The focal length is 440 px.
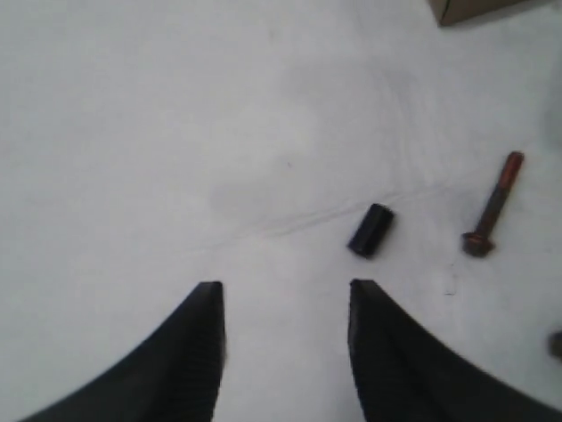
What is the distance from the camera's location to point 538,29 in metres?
0.315

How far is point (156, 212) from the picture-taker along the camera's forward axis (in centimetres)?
32.8

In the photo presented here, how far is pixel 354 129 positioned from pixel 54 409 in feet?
0.935

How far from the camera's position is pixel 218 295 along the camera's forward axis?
0.109 m

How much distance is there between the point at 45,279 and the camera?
326 mm

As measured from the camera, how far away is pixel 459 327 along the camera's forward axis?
284 millimetres

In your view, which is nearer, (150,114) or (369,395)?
(369,395)

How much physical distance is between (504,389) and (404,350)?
0.67 inches

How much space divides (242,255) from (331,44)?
0.177 m

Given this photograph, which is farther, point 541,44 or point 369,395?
point 541,44

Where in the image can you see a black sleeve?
[370, 230]

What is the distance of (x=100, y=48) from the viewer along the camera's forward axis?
37.3 cm

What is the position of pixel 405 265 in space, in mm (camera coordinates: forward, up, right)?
(296, -36, 83)

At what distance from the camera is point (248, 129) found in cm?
33.4

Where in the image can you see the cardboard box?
(476, 8)

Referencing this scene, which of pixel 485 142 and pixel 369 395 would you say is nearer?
pixel 369 395

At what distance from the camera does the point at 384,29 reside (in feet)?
1.096

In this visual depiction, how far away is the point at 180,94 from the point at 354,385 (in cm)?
24.9

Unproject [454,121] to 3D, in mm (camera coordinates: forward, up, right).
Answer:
(312, 64, 123)
